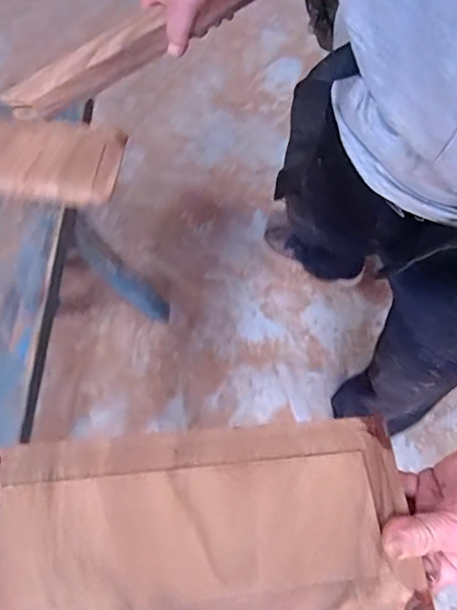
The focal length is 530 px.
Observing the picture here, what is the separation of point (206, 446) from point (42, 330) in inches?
17.69

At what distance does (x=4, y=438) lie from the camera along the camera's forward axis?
2.332 feet

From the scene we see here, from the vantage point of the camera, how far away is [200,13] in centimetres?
56.1

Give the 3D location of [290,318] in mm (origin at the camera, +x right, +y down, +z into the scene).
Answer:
(152, 34, 1265)

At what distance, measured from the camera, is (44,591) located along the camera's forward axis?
30.9 cm

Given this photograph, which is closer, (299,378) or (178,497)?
(178,497)

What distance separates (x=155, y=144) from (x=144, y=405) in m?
0.70

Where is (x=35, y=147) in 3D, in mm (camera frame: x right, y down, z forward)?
(-295, -241, 847)

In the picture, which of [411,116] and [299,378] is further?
[299,378]

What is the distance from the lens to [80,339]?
1.24 metres

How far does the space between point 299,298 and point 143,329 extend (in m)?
0.38

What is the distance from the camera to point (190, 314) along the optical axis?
1.27m

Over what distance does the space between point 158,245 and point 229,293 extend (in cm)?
22.0

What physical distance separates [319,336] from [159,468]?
3.047ft

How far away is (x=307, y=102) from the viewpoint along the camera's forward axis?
1.428 ft

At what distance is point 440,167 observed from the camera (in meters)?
0.32

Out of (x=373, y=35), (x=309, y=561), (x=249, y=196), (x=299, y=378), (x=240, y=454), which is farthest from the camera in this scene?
(x=249, y=196)

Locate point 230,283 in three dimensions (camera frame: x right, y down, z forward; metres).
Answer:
(0.007, -0.051, 1.292)

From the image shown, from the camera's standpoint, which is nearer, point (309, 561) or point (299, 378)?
point (309, 561)

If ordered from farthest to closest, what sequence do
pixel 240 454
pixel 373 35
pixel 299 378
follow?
pixel 299 378 → pixel 240 454 → pixel 373 35

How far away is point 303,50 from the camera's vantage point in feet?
4.85

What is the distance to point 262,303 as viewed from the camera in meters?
1.28

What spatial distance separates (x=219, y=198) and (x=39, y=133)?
23.01 inches
